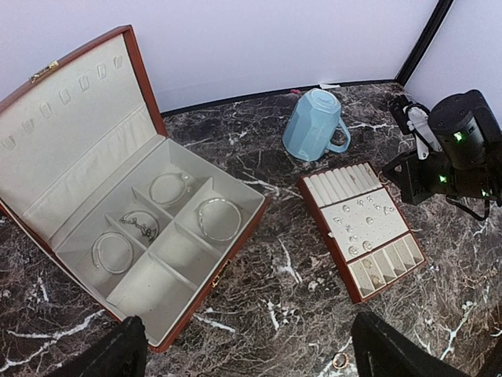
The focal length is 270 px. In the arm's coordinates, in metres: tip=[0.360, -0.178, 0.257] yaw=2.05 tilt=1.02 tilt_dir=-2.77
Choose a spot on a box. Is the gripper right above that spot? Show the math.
Box: pixel (142, 221)
Spot straight below the gripper: (217, 343)
Error right in the picture: about -0.111 m
Error up in the picture: about 0.157 m
Picture right, in the arm's axes = (cos(yaw), sin(yaw)) = (cos(2.05), sin(2.05)) = (-0.461, 0.887)
Picture up, in the arm's axes = (-sin(yaw), cos(yaw)) = (-0.887, -0.461)
Move = error right * picture right + error up * picture up = -0.111 * (-0.461, 0.887) + 0.157 * (-0.887, -0.461) = (-0.088, -0.171) m
New position = tip + move = (0.360, -0.178) + (-0.088, -0.171) = (0.272, -0.349) m
Length of the move = sqrt((-0.088)^2 + (-0.171)^2) = 0.192 m
Lined up (within 0.02 m)? 0.192 >= 0.02, so no
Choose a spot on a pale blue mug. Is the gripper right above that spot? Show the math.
Pale blue mug: pixel (316, 117)
Spot straight below the gripper: (217, 343)
Error right in the picture: about 0.133 m
Error up in the picture: about 0.304 m
Picture right, in the arm's axes = (cos(yaw), sin(yaw)) = (cos(2.05), sin(2.05)) = (-0.461, 0.887)
Picture up, in the arm's axes = (-sin(yaw), cos(yaw)) = (-0.887, -0.461)
Move = error right * picture right + error up * picture up = 0.133 * (-0.461, 0.887) + 0.304 * (-0.887, -0.461) = (-0.331, -0.022) m
New position = tip + move = (0.360, -0.178) + (-0.331, -0.022) = (0.029, -0.200) m
Length of the move = sqrt((-0.331)^2 + (-0.022)^2) = 0.332 m
Lined up (within 0.02 m)? 0.332 >= 0.02, so no
